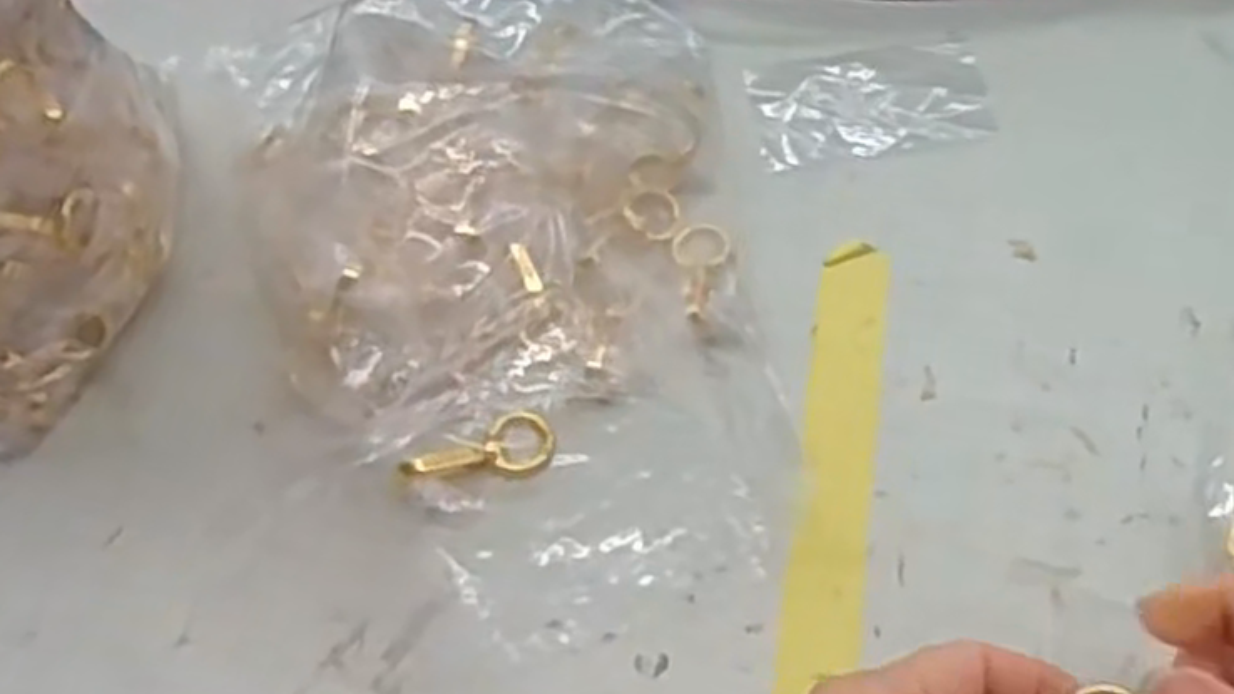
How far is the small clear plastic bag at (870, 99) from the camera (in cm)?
48.1
